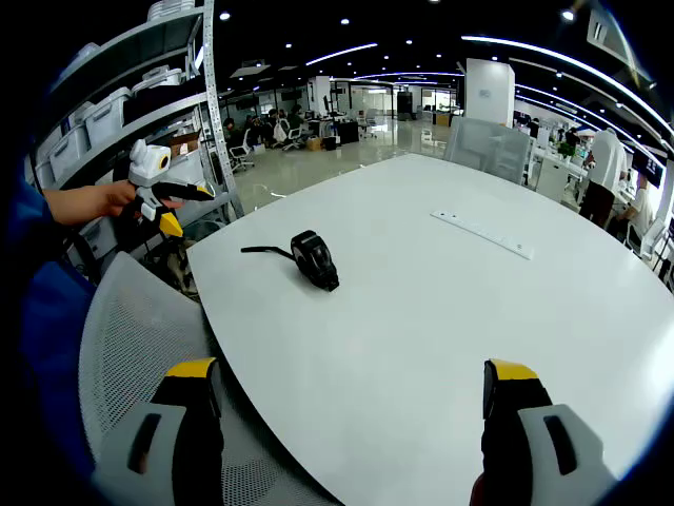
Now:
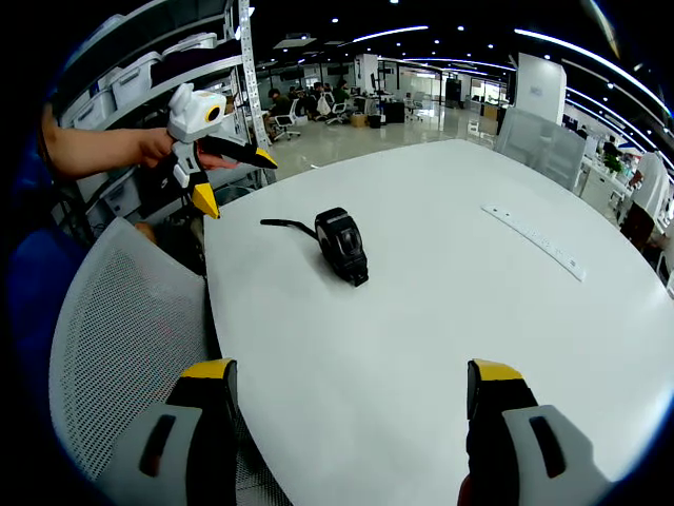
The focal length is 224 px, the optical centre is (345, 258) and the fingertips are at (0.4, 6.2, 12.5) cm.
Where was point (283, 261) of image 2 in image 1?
[266, 281]
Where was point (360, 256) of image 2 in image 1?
[331, 267]
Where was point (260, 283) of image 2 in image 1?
[250, 301]
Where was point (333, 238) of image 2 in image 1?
[308, 255]
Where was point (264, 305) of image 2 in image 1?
[257, 318]
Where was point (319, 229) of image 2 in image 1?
[295, 249]
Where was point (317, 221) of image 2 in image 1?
[293, 243]
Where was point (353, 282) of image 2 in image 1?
[327, 288]
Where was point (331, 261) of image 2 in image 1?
[307, 274]
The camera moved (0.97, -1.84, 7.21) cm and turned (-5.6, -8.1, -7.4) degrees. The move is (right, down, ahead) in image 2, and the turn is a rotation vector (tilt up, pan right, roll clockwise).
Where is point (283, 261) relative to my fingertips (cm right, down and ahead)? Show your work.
In image 1: (266, 281)
Lens distortion: too large to triangulate
Depth by eye ~ 36.3 cm
Right of the camera ~ -10.2 cm
Down from the camera ~ 0.6 cm
Offset = (right, down, depth) - fingertips = (-10.2, 0.6, 36.3) - (0.4, 6.2, 12.5) = (-10.6, -5.6, 23.8) cm
Between the fingers? no
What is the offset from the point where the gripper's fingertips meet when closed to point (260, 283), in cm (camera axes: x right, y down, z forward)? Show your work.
In image 1: (250, 301)
Lens distortion: too large to triangulate
Depth by eye ~ 33.2 cm
Right of the camera ~ -13.2 cm
Down from the camera ~ 3.8 cm
Offset = (right, down, depth) - fingertips = (-13.2, 3.8, 33.2) - (0.4, 6.2, 12.5) = (-13.6, -2.4, 20.7) cm
Between the fingers? no
